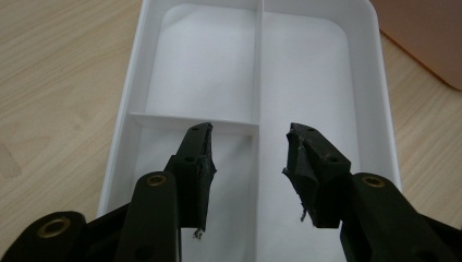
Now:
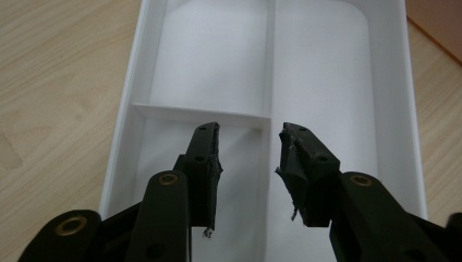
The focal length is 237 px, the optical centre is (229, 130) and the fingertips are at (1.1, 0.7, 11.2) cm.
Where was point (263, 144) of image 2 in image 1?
[253, 151]
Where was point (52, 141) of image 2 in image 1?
[51, 150]
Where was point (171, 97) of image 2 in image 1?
[166, 107]
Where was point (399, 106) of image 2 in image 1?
[376, 113]
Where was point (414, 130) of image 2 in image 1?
[390, 134]
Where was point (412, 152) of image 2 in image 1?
[389, 155]
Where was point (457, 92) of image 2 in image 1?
[430, 99]
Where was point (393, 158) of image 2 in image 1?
[374, 162]
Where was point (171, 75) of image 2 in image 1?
[166, 87]
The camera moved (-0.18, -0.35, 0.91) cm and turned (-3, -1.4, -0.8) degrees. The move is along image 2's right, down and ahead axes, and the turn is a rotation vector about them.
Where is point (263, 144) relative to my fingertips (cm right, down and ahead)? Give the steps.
Same point in image 1: (253, 151)
Lens distortion: small
Corrected for the turn = (253, 151) rotated by (3, 1.4, 0.8) degrees = (259, 139)
Disparity in y = 139 - 144 = -5 px, too small to triangulate
Depth ≈ 14.4 cm
Right of the camera = (x - centre x) · depth / focal length = (263 - 229) · 14.4 / 237 = 2.1 cm
Down from the camera = (y - centre y) · depth / focal length = (144 - 130) · 14.4 / 237 = 0.9 cm
From the fingertips = (right, down, depth) - fingertips = (2.1, 0.9, 14.4) - (1.1, 0.7, 11.2) = (1.0, 0.2, 3.2) cm
Would the fingertips close on that exact spot? no
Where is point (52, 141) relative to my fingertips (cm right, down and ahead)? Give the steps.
Same point in image 1: (51, 150)
Lens distortion: small
Corrected for the turn = (51, 150) rotated by (3, 1.4, 0.8) degrees = (60, 135)
Disparity in x = 60 - 52 = 8 px, too small to triangulate
Depth ≈ 14.1 cm
Right of the camera ≈ -10.7 cm
Down from the camera ≈ 0.7 cm
From the fingertips = (right, down, depth) - fingertips = (-10.7, 0.7, 14.1) - (1.1, 0.7, 11.2) = (-11.8, 0.0, 2.9) cm
Would the fingertips close on that exact spot? no
